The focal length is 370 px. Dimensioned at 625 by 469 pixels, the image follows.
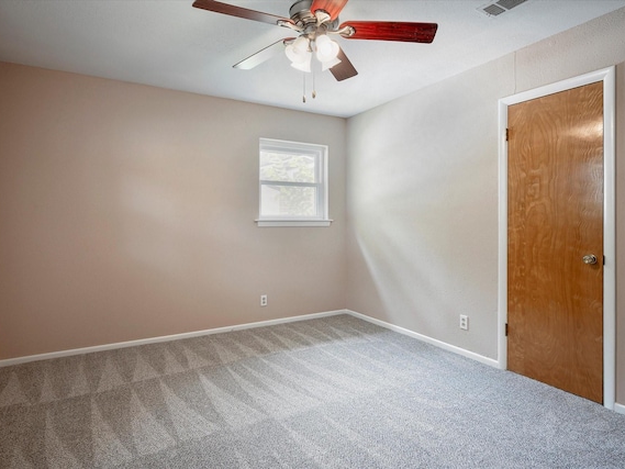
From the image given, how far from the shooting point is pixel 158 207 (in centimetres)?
356

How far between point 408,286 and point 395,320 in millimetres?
434

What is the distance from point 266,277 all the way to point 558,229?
281cm

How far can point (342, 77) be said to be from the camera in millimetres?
2484

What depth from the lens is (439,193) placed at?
3482 mm

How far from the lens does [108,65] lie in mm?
3018

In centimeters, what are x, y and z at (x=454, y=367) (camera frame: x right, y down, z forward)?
(116, 109, 302)

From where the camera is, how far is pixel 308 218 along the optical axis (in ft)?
14.7

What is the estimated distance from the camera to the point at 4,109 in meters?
2.94

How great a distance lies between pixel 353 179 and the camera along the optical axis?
461 cm

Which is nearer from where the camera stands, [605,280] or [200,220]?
[605,280]

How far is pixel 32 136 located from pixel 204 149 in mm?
1458

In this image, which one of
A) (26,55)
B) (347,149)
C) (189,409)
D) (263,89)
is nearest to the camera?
(189,409)

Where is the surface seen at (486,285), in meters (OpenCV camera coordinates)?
(1.46, 0.42, 3.10)

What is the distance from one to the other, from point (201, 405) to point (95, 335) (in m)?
1.60

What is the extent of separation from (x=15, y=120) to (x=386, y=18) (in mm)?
3031

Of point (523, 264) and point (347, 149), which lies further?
point (347, 149)

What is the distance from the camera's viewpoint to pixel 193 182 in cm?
374

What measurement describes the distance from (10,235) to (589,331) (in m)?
4.41

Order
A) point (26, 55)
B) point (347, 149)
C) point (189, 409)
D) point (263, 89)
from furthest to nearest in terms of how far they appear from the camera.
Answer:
point (347, 149) → point (263, 89) → point (26, 55) → point (189, 409)

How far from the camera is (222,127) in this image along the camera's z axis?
3894mm

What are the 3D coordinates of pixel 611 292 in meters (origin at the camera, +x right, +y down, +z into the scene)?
(1.88, 0.37, 2.34)

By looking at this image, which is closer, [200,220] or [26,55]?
[26,55]
